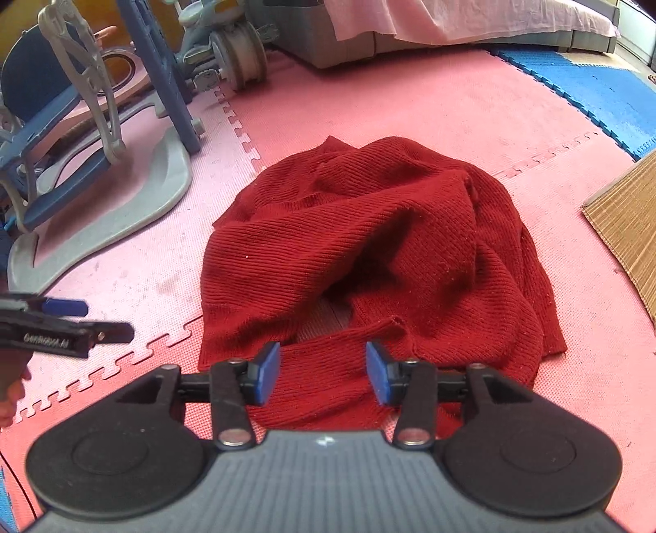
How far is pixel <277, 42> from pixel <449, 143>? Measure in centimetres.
roughly 71.5 cm
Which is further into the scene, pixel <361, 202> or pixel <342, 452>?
Pixel <361, 202>.
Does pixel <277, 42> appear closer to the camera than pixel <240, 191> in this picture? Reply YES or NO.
NO
